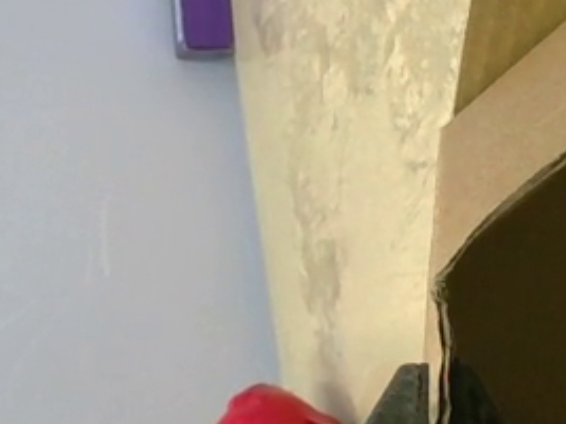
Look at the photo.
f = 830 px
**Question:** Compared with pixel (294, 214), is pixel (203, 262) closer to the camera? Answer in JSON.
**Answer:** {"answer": false}

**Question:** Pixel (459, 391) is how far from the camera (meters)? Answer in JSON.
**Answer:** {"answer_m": 0.122}

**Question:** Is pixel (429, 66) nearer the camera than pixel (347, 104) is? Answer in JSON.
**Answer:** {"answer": true}

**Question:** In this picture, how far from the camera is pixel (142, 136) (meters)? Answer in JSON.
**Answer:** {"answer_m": 0.726}

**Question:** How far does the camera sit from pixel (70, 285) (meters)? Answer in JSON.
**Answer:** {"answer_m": 0.689}

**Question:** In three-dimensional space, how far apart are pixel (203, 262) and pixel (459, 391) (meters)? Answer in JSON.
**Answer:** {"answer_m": 0.602}

